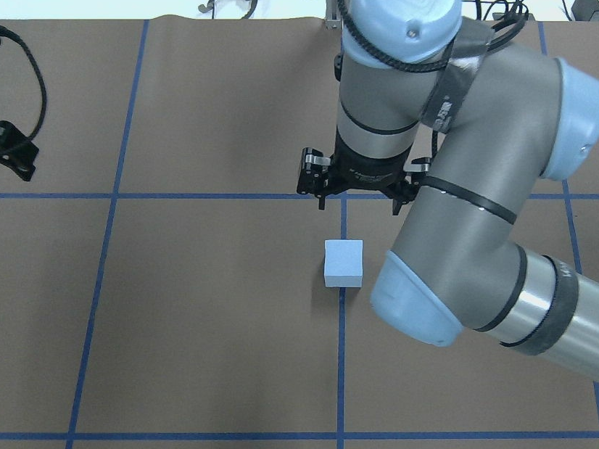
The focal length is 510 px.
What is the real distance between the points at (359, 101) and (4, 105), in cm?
88.4
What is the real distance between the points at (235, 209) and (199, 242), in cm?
8.6
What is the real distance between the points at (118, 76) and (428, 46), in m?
0.85
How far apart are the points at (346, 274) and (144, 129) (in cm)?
48.4
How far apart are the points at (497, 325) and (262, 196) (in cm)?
60.5
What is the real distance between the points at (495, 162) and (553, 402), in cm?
56.2
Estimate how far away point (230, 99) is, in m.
0.97
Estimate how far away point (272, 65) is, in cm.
100.0
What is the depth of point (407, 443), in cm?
75.8
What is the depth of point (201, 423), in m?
0.76
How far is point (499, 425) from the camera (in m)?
0.77
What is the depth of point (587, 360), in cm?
39.4
